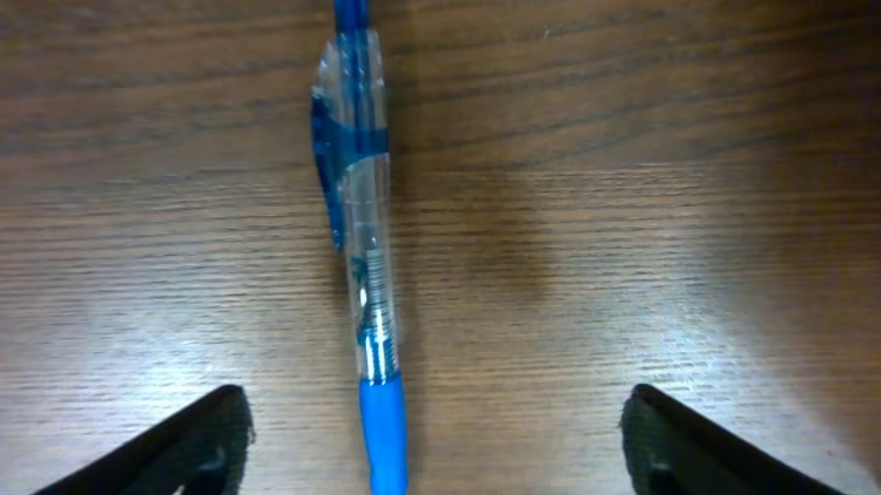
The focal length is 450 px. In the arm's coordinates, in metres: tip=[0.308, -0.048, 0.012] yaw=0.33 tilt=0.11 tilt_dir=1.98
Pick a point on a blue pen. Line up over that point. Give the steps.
Blue pen: pixel (350, 132)
Going straight down, the gripper lands at: (439, 338)
Gap right in the picture ≈ -0.018 m
Gap up in the picture ≈ 0.056 m
Picture right, in the arm's axes = (cos(yaw), sin(yaw)) = (cos(0.33), sin(0.33)) = (0.946, 0.324)
Picture up, in the arm's axes = (-sin(yaw), cos(yaw)) = (-0.324, 0.946)
Move = gap right × picture right + gap up × picture up = -0.018 × (0.946, 0.324) + 0.056 × (-0.324, 0.946) = (-0.035, 0.047) m
Target = tip + move = (0.308, -0.048) + (-0.035, 0.047) = (0.273, -0.001) m
Length of the move = √((-0.035)² + 0.047²) = 0.059 m
Lined up already (within 0.02 m)? 0.059 ≥ 0.02, so no
